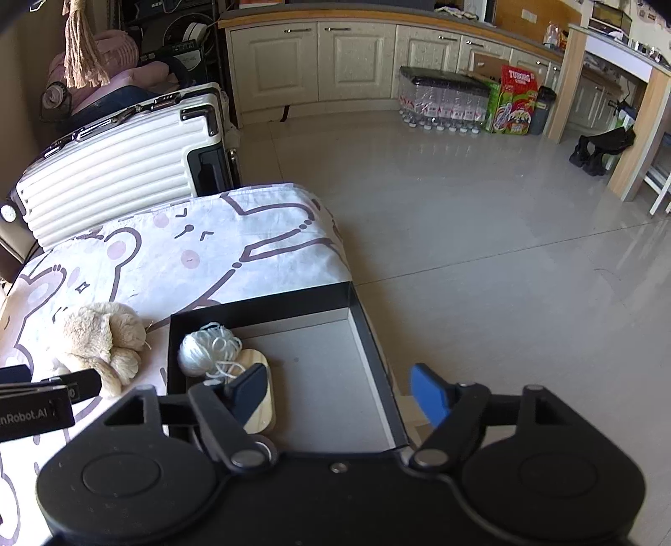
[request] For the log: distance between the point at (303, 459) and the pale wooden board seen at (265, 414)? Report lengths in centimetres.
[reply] 24.4 centimetres
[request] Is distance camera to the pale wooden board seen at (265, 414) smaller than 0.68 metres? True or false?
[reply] true
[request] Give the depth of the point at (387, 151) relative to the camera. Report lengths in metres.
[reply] 1.027 metres
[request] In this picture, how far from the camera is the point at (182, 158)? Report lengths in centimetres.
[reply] 47.0 centimetres
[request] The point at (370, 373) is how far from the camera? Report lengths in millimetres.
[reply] 324 millimetres
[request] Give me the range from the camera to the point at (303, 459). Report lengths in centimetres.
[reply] 5.7 centimetres
